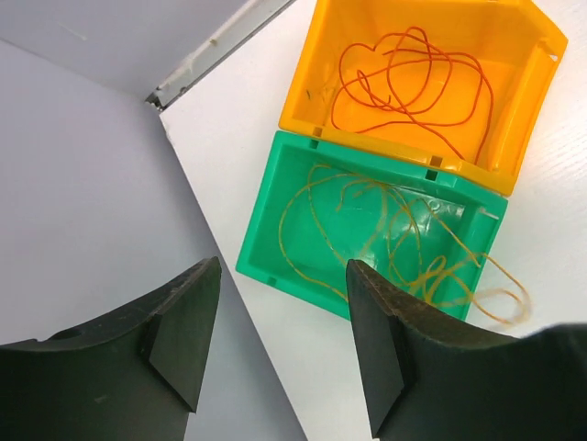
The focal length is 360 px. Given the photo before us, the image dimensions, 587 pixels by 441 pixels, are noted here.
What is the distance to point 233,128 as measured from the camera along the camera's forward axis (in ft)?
1.28

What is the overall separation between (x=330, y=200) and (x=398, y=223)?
0.07 m

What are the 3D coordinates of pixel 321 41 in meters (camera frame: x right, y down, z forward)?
(0.020, -0.144, 0.280)

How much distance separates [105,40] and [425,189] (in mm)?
347

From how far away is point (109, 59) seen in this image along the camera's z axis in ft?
1.26

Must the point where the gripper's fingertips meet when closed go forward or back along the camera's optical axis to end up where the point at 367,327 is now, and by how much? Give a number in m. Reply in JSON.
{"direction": "back", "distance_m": 0.044}

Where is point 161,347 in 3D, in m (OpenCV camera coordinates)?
(-0.032, 0.029, 0.085)

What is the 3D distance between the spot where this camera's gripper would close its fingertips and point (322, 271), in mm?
200

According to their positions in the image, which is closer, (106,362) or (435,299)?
(106,362)

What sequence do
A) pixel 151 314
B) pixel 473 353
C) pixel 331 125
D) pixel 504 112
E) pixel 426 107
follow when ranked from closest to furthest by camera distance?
pixel 473 353
pixel 151 314
pixel 504 112
pixel 426 107
pixel 331 125

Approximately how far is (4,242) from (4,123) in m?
0.11

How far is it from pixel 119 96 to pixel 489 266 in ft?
1.43

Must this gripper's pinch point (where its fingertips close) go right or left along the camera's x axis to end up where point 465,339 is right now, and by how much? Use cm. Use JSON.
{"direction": "right", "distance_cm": 3.7}

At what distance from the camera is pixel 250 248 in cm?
29.0

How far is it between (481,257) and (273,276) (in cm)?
15.8

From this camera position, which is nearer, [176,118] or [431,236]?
[431,236]

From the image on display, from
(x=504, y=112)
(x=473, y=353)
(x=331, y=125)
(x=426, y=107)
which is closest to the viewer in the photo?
(x=473, y=353)

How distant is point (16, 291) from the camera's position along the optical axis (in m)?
0.22

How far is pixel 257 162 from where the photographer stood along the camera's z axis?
0.38 metres

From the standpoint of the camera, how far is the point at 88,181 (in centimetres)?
31.6

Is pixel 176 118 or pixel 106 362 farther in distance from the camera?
pixel 176 118

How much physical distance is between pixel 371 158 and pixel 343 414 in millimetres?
243

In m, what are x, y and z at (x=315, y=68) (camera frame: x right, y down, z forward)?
(0.016, -0.126, 0.288)

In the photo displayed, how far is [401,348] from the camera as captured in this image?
0.07 m

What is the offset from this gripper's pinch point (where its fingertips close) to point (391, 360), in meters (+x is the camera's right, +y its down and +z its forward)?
(0.027, 0.014, -0.070)

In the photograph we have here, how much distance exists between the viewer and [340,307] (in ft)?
0.86

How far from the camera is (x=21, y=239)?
242mm
